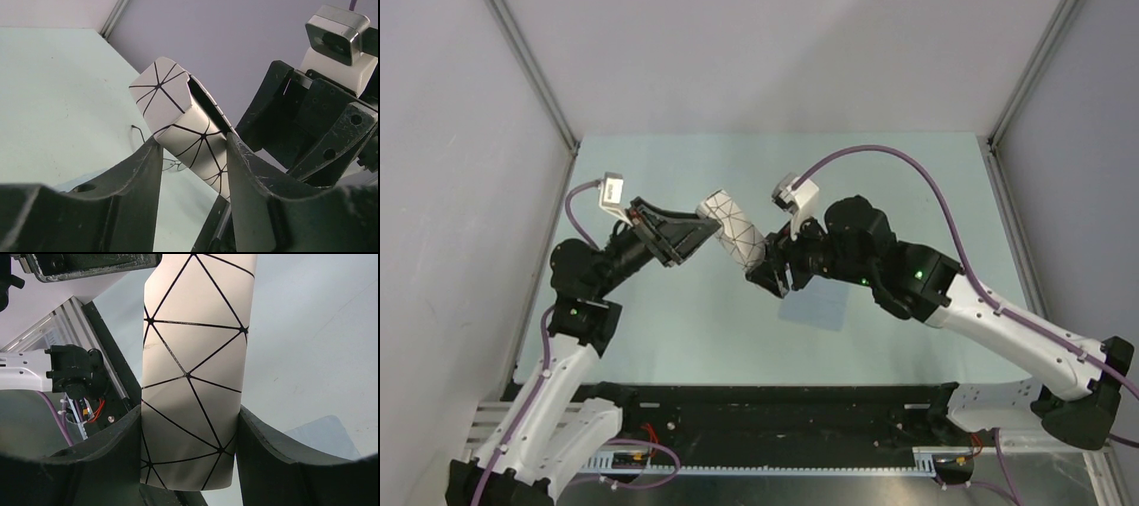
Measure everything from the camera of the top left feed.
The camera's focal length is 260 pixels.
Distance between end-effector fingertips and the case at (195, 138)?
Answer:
10 mm.
